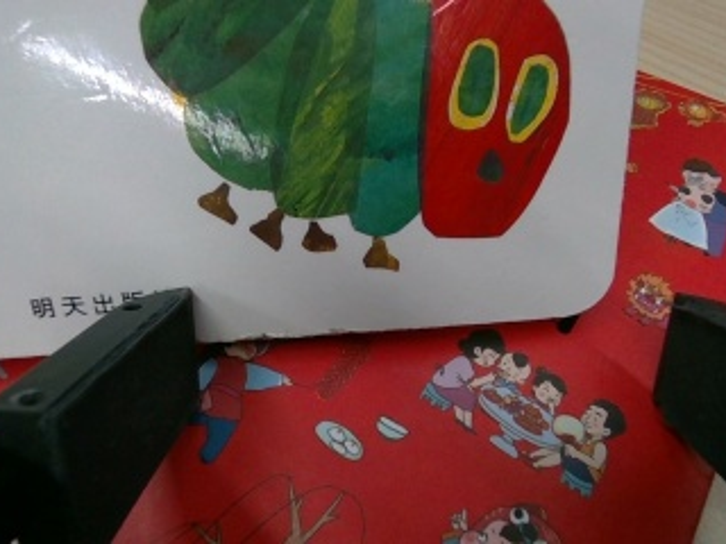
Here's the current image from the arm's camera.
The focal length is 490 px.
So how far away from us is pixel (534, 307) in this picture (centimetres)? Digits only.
8.7
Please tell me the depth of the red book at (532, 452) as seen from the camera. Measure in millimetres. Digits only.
89
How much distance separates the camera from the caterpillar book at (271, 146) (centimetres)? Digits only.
7.8
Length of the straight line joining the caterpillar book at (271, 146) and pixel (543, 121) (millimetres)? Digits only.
44
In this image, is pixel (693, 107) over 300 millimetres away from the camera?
no
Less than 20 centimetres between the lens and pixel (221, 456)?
yes
